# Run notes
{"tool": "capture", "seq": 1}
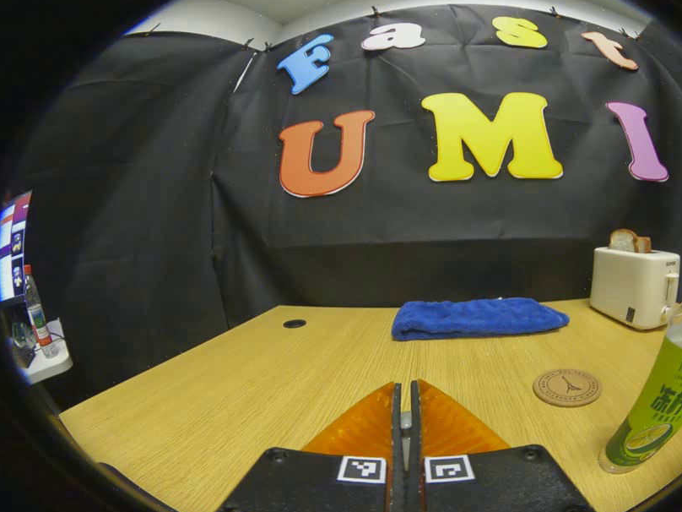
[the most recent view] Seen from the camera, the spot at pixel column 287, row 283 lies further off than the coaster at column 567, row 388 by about 58.1 cm.
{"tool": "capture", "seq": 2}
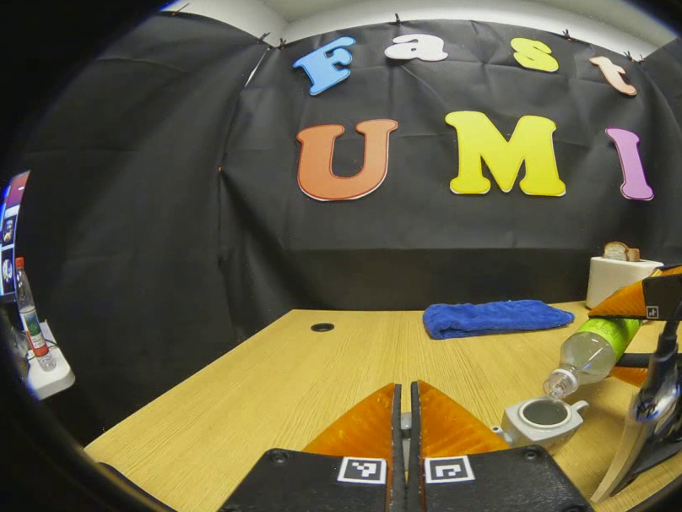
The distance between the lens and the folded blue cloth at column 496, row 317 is 45.5 cm.
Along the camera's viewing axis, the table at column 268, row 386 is 32.4 cm out.
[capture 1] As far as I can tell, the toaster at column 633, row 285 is 24.1 cm from the camera.
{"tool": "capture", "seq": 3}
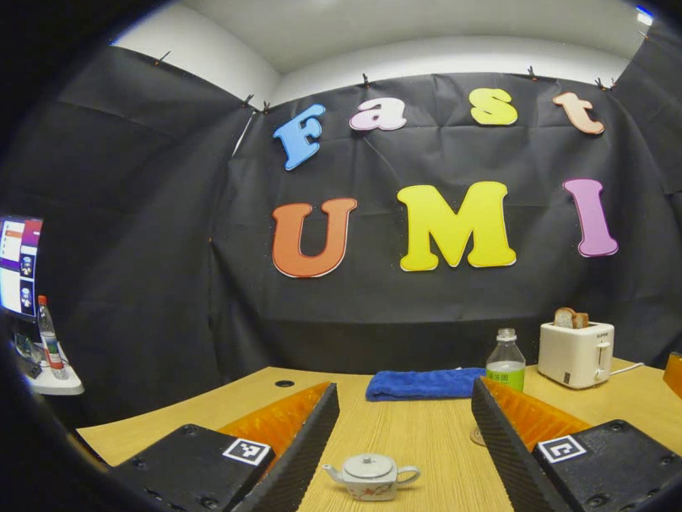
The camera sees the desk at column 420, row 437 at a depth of 32.2 cm.
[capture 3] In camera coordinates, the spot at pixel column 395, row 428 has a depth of 36.7 cm.
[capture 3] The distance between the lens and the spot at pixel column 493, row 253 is 65.0 cm.
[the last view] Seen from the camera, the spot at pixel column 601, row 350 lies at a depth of 30.3 cm.
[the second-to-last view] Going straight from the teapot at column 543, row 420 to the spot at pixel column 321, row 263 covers 64.3 cm.
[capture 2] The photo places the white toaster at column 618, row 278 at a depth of 34.3 cm.
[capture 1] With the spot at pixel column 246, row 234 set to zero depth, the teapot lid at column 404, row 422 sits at -72.1 cm.
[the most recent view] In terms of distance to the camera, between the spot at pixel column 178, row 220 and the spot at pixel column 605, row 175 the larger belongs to the spot at pixel column 178, row 220.
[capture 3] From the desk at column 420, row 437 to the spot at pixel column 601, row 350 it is 40.1 cm.
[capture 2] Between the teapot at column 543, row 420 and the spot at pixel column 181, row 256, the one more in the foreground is the teapot at column 543, row 420.
